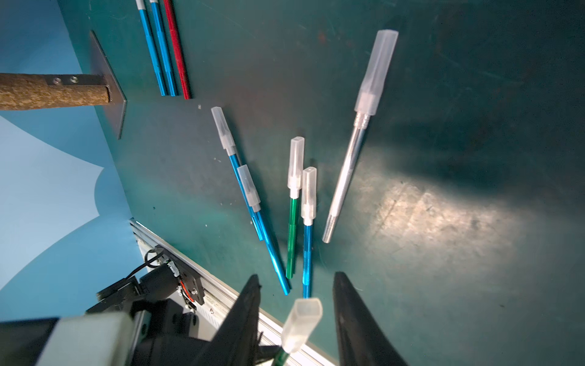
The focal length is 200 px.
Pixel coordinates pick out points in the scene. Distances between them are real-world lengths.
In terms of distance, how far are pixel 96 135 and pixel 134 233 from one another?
281 mm

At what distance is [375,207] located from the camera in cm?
14.4

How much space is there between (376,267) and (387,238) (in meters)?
0.027

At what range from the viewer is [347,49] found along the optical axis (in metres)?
0.127

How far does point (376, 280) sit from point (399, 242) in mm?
39

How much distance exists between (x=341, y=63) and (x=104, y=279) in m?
0.823

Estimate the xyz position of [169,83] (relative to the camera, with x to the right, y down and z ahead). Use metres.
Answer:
(-0.151, -0.101, 0.252)

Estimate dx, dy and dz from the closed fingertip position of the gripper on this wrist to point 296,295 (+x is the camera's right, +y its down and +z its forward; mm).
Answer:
(4, 76, 130)

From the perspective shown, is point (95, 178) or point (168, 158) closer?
point (168, 158)

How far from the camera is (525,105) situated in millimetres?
90

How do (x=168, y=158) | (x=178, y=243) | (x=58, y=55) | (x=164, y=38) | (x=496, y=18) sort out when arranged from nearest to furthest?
1. (x=496, y=18)
2. (x=164, y=38)
3. (x=168, y=158)
4. (x=178, y=243)
5. (x=58, y=55)

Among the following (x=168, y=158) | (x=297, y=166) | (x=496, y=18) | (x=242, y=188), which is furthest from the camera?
(x=168, y=158)

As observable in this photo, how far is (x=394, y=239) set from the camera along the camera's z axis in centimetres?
14.2

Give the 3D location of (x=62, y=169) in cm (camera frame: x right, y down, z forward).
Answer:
(-57.3, -0.5, 51.1)

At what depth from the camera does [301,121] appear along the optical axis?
0.161 metres

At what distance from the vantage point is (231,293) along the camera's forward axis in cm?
32.5

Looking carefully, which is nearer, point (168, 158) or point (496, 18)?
point (496, 18)

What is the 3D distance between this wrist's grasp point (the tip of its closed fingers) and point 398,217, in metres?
0.084

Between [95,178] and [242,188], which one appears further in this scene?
[95,178]

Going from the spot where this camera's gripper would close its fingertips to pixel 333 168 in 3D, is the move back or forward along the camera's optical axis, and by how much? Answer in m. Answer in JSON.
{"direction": "forward", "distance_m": 0.060}

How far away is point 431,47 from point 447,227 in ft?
0.305

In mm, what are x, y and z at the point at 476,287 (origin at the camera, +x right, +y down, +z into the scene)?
(108, 63, 121)

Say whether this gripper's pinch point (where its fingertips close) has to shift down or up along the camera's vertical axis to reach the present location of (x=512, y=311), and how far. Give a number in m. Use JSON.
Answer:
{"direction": "down", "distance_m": 0.022}

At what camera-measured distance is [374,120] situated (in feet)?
0.423

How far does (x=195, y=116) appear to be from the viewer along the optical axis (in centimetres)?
24.9

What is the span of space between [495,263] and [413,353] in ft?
0.320

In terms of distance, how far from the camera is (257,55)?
168mm
